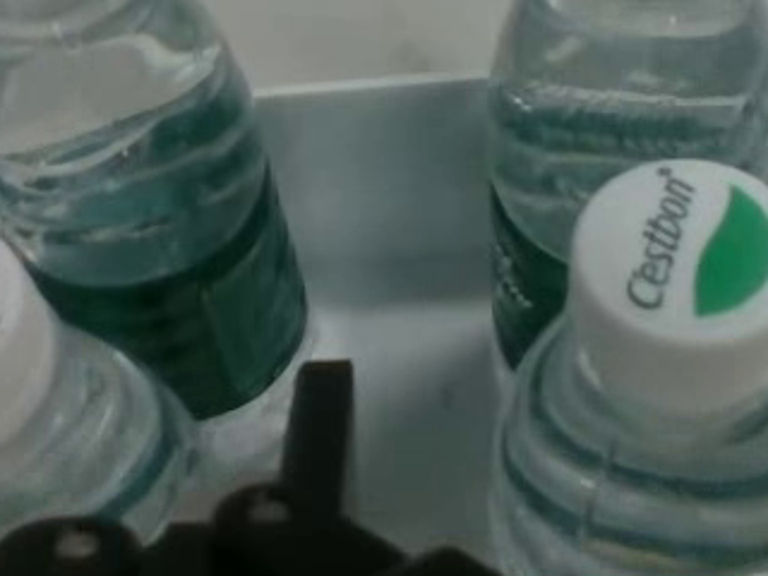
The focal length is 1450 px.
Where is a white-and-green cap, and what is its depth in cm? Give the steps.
Position in the image: (692, 260)
Endpoints: (677, 411), (700, 162)
Size in pixels = sqrt((700 - 677)^2 + (411 - 162)^2) = 250 px
Real size: about 3.6 cm
Depth = focal length * real size / size in pixels = 1450 * 3.6 / 250 = 20.9 cm
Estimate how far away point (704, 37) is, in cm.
26.7
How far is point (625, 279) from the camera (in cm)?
20.4
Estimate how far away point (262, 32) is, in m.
0.48
